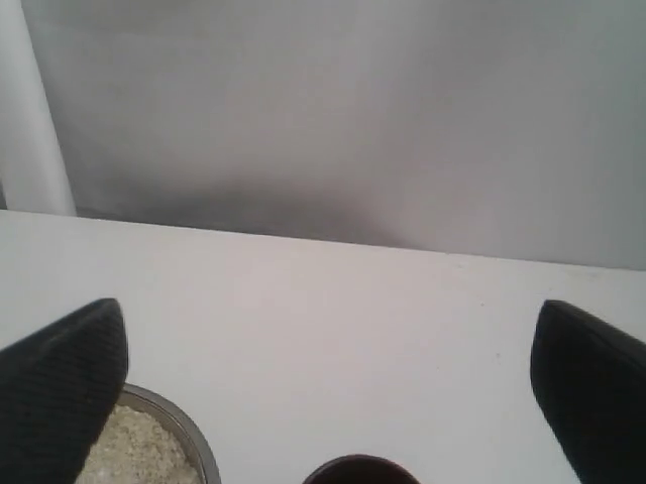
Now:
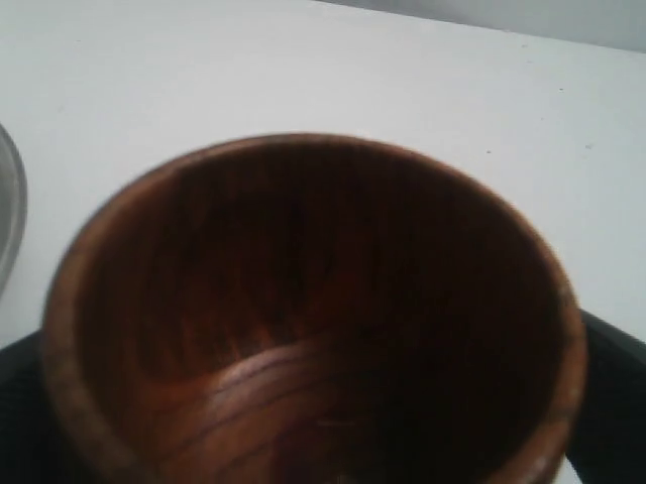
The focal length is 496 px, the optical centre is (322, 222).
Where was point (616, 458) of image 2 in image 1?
out of view
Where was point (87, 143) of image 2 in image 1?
[206, 399]
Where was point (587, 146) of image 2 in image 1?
[497, 355]
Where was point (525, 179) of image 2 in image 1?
[460, 388]
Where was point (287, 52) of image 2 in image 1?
[306, 298]
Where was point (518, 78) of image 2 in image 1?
[454, 298]
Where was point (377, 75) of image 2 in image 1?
[365, 309]
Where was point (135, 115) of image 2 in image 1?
[227, 371]
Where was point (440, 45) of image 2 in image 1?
[403, 274]
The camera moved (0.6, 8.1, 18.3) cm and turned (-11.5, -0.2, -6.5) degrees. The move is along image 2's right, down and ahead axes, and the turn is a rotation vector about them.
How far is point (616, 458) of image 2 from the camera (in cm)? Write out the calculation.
In image 1: out of view, so can't triangulate
Depth ≈ 7.6 cm
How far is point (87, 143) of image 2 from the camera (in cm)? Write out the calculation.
In image 1: (206, 399)
Lens distortion: small
With the camera's turn undone = (206, 399) rotated by (11.5, 0.2, 6.5) degrees = (200, 280)
Parallax in y = 280 - 143 = 137 px
Pixels from centre = 280 - 222 = 58 px
Depth = (focal length * move down - pixels from centre * move ahead) / parallax = (496 * 8.1 - 58 * 18.3) / 137 = (4017.6 - 1061.4) / 137 = 2956.2 / 137 = 21.6 cm
